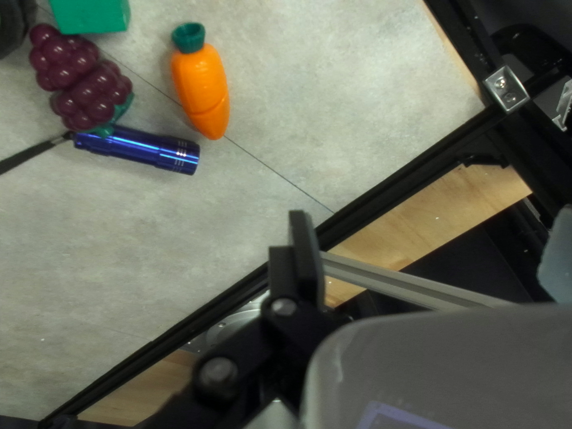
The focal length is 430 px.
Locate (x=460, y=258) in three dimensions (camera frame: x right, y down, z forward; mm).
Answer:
(245, 62, 606)

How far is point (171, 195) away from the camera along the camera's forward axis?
14.71 inches

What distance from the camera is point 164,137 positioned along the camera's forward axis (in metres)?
0.32

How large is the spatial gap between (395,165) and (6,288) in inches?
15.98

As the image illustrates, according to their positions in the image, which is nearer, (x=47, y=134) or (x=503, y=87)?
(x=47, y=134)

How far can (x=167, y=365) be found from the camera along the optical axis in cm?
60.1

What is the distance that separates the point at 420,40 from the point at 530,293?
0.41 m

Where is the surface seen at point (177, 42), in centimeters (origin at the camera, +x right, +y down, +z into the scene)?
(-6.5, -10.3, 25.5)

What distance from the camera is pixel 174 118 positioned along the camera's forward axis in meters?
0.32

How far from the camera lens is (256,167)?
366 millimetres

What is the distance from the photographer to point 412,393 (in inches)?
2.70

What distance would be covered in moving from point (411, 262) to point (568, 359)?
458mm

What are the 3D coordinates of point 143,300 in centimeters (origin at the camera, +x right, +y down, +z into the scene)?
(-16.1, 9.8, 48.1)

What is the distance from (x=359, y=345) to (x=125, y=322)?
48.9 cm

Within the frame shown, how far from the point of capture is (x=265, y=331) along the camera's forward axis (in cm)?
10.4

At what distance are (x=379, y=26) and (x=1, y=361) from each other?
575mm

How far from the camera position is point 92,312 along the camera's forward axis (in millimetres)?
483

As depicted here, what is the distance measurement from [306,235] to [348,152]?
255mm

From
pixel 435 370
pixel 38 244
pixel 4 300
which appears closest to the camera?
pixel 435 370

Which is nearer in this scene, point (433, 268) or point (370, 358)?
point (370, 358)

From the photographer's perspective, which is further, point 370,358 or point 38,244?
point 38,244

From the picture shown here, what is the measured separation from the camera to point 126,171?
34.7cm

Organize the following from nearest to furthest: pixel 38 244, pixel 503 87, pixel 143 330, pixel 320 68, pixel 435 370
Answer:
pixel 435 370 → pixel 320 68 → pixel 503 87 → pixel 38 244 → pixel 143 330
